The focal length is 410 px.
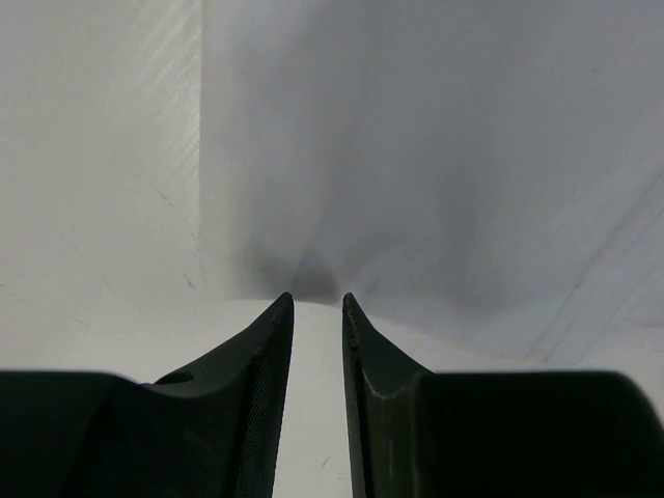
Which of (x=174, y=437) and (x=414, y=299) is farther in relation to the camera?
(x=414, y=299)

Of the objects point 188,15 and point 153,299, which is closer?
point 188,15

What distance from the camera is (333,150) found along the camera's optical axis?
0.460 feet

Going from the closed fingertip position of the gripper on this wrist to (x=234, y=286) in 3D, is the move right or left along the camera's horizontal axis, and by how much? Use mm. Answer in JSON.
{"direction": "left", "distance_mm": 37}

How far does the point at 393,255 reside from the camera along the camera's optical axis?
162mm

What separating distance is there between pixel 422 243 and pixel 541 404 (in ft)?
0.418

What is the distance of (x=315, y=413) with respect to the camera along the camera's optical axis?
0.227m

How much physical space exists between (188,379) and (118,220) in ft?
0.383

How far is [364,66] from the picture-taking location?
4.89 inches

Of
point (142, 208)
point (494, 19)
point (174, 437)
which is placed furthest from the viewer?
point (142, 208)

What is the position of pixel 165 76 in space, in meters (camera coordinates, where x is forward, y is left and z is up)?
(0.132, 0.054, 0.058)

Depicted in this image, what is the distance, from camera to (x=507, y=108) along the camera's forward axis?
0.415ft

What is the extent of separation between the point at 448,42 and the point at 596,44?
4.1 cm

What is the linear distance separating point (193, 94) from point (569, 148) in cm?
12.5

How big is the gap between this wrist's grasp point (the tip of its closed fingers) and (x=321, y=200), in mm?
36

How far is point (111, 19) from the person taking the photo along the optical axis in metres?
0.124

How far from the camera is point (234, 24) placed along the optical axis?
12.1cm

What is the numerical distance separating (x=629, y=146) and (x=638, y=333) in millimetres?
90

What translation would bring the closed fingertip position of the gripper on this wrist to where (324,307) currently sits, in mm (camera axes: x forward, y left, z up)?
(32, -3, -8)

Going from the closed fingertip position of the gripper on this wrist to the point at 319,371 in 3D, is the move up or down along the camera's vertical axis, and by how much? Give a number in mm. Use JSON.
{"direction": "down", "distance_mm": 44}

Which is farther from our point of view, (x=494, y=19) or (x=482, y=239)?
(x=482, y=239)

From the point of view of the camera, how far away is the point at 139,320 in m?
0.198

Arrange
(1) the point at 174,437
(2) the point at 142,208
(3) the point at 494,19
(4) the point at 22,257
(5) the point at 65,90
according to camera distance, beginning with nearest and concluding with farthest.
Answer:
1. (1) the point at 174,437
2. (3) the point at 494,19
3. (5) the point at 65,90
4. (2) the point at 142,208
5. (4) the point at 22,257

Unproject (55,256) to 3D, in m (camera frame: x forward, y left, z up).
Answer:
(0.180, 0.123, -0.002)

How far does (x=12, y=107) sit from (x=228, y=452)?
0.150 meters

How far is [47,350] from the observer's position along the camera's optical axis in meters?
0.218

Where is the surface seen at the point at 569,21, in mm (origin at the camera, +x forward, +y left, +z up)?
(112, -66, 65)
